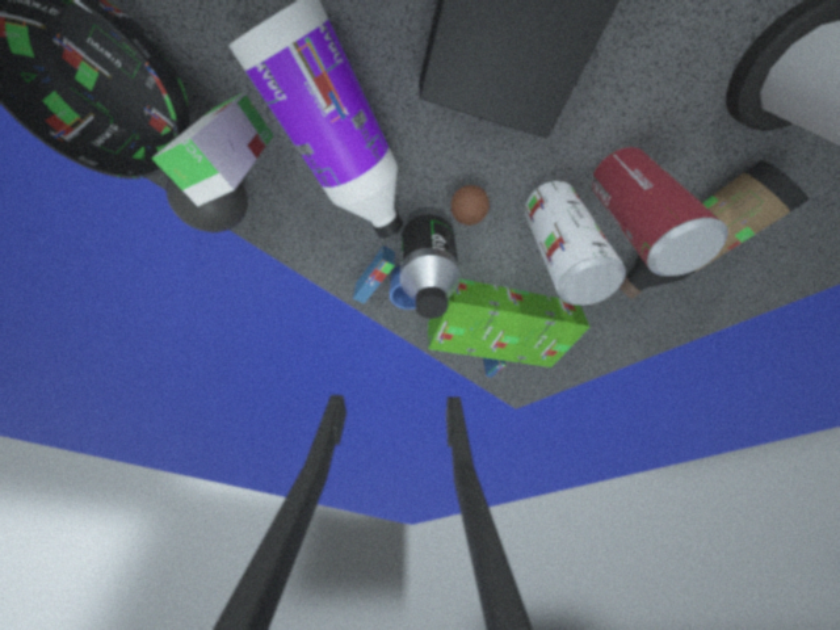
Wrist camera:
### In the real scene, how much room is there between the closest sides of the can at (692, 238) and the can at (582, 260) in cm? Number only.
1.6

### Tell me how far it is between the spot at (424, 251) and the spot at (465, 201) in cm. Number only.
6.6

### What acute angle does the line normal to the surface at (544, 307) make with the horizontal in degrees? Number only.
0

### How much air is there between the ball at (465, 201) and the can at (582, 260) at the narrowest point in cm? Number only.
4.3

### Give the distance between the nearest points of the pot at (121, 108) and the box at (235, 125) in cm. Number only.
0.8

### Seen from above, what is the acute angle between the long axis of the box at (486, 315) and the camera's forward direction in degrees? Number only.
75

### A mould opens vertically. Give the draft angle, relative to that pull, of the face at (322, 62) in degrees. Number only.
45

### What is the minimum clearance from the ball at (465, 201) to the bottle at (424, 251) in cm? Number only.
1.0

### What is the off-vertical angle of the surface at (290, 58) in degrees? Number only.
75

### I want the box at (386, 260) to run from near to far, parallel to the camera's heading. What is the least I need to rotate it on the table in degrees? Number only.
35

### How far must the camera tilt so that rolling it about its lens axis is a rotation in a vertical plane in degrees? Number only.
43

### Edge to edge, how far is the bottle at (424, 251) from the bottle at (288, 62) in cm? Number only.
1.1

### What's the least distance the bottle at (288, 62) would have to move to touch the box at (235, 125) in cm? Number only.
3.0

